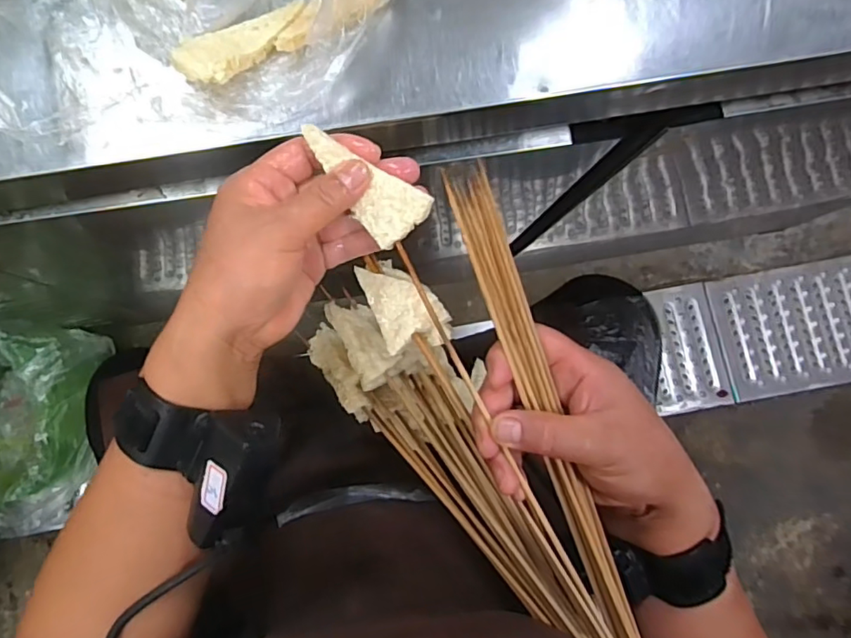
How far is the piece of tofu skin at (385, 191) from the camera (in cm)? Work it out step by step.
Edge pixels: (304, 125), (401, 241)
True size: about 7.8 cm
Size in the image = sqrt((401 - 304)^2 + (241 - 125)^2) = 151 px
Focal length: about 550 px
Depth = focal length * true size / size in the image = 550 * 7.8 / 151 = 28.4 cm
